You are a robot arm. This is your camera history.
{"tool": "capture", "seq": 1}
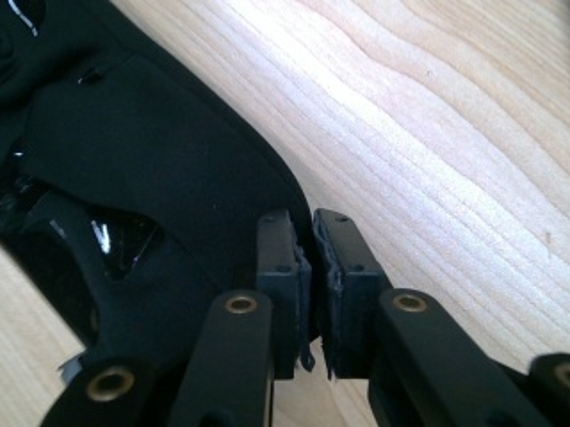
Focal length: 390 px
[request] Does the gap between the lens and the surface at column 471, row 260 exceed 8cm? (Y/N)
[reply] Y.
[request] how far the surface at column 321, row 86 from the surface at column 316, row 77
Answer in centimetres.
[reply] 0.4cm.
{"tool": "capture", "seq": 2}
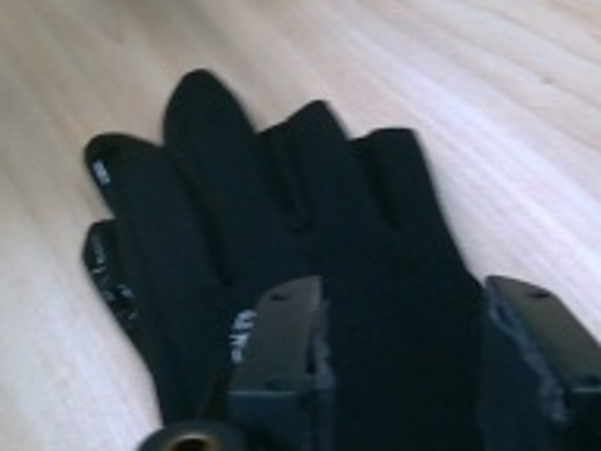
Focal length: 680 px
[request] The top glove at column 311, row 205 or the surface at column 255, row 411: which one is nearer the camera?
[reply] The surface at column 255, row 411.
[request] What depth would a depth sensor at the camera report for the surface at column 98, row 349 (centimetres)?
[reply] 22.5cm.
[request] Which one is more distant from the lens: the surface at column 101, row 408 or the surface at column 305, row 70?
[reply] The surface at column 305, row 70.
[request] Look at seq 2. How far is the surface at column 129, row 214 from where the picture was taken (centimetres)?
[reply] 22.7cm.
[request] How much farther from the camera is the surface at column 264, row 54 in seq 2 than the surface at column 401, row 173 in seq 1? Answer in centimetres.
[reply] 12.5cm.
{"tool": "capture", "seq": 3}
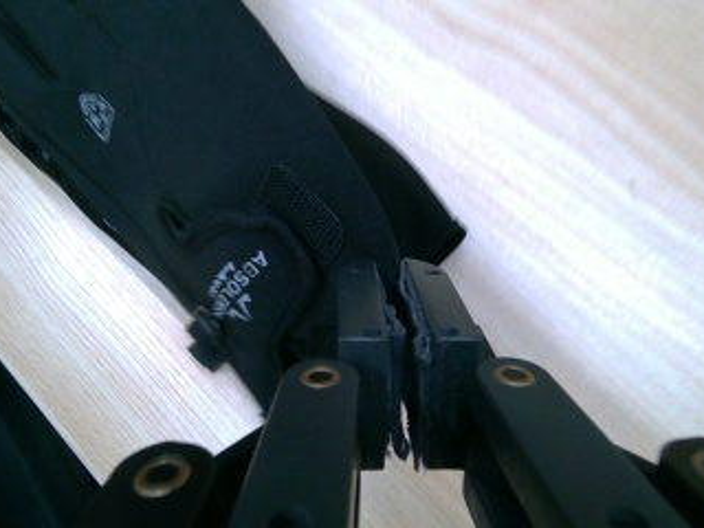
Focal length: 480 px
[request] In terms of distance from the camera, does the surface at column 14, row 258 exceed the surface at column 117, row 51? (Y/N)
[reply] Y.
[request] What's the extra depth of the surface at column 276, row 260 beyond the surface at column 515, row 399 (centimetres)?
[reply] 8.2cm.
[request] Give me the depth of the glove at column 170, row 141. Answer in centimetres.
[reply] 16.3cm.
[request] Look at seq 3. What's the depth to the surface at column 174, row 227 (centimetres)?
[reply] 16.3cm.
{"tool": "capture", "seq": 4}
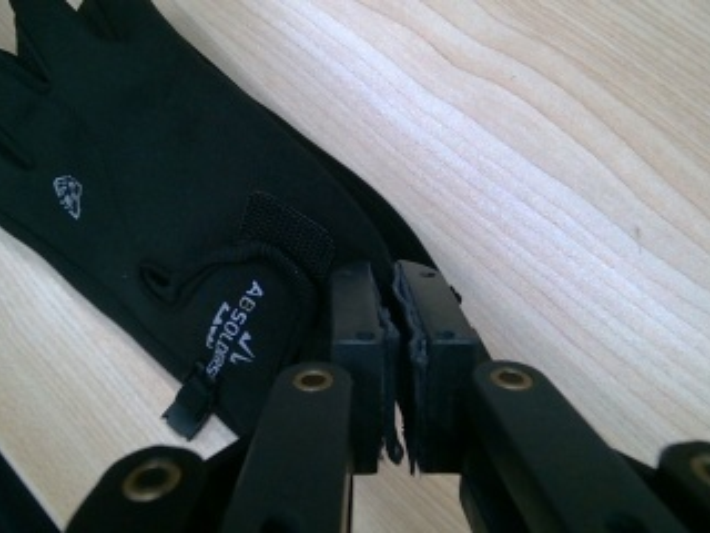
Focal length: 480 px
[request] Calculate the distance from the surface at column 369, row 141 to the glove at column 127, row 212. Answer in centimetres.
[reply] 9.3cm.
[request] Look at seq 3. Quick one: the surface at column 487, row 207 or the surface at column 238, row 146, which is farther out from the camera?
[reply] The surface at column 487, row 207.
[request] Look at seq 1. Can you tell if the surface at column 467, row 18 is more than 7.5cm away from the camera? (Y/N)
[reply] Y.
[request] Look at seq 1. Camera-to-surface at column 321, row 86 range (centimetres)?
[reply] 15.5cm.
